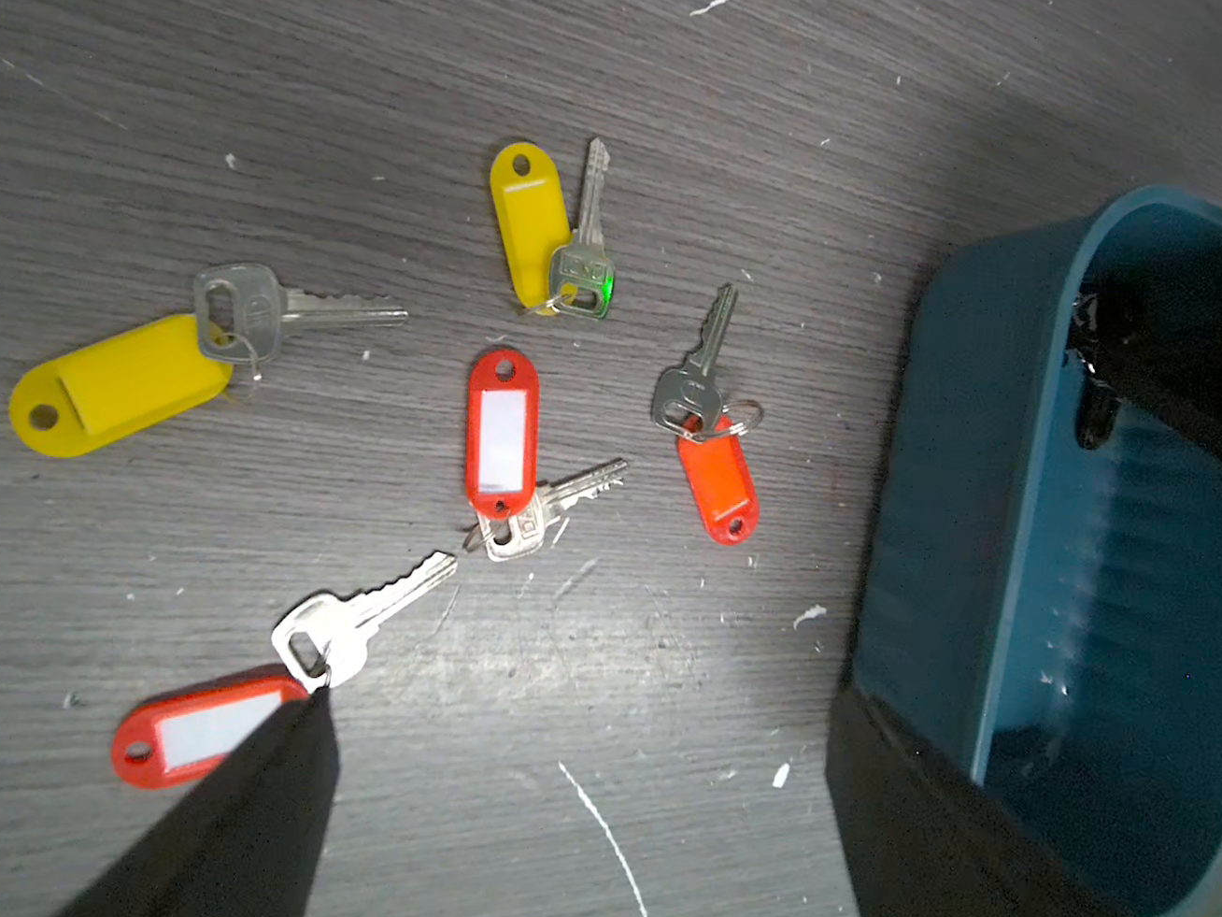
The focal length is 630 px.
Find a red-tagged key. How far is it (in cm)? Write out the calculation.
Position in the image: (507, 385)
Edge pixels: (467, 433), (537, 435)
Apparent size = √((537 - 467)² + (435 - 433)²) = 70 px
True size ≈ 2.2 cm
Depth = focal length · true size / apparent size = 630 · 2.2 / 70 = 19.8 cm
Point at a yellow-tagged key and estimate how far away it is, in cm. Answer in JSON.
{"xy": [120, 385], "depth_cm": 15.6}
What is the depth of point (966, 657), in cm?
20.4
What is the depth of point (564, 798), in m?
0.215
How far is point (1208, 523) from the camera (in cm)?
26.9
